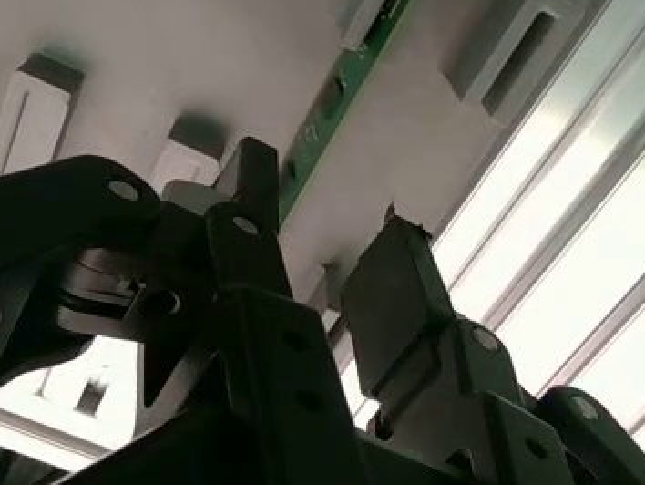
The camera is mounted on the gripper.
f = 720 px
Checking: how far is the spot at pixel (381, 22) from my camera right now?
18.9 cm.
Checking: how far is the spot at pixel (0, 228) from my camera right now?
9.0 cm.
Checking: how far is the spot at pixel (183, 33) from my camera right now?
20.7 cm.
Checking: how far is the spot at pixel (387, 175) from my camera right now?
23.2 cm.
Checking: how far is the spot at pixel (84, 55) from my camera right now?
21.0 cm.
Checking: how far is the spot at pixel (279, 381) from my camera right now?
8.3 cm.
